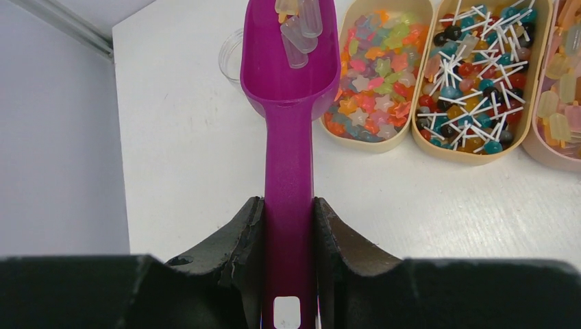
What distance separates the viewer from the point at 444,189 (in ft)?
1.046

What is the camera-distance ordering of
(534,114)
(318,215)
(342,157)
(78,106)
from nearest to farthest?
(318,215) < (534,114) < (342,157) < (78,106)

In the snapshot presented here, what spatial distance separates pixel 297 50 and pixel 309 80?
0.022 meters

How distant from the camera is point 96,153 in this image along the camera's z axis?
1.645 ft

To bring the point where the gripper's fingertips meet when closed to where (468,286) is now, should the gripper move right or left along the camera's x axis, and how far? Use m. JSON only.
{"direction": "right", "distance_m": 0.020}

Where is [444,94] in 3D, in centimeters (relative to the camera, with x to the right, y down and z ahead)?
(15.9, -7.8, 31.3)

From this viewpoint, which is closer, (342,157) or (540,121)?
(540,121)

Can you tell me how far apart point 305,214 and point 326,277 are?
0.041 meters

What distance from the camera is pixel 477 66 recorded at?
1.032 ft

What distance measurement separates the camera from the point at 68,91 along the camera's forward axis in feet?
1.663

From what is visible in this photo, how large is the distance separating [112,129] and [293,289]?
56.2 centimetres

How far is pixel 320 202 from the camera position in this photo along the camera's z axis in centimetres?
13.2

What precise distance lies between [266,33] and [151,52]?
44.1 cm

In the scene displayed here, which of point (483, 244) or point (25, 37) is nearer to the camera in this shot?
point (483, 244)

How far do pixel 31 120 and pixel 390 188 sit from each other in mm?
516

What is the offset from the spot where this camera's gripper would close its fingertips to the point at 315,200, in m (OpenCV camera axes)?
(0.011, -0.004, -0.015)

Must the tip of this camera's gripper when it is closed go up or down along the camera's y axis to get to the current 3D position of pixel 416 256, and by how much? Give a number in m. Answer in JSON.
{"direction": "down", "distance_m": 0.076}

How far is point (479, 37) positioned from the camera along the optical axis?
1.043 feet

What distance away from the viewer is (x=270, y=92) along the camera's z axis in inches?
7.06

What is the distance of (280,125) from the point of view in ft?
0.478

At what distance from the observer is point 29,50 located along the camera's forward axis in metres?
0.472

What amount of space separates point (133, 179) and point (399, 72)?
0.428m

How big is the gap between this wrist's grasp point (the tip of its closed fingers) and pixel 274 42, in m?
0.108

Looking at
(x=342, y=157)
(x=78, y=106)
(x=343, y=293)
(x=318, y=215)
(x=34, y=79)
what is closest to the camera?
(x=343, y=293)

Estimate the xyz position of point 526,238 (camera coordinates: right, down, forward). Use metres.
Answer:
(0.225, 0.069, 0.284)

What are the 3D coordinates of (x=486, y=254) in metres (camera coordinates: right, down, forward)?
(0.192, 0.087, 0.293)

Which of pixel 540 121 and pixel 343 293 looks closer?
pixel 343 293
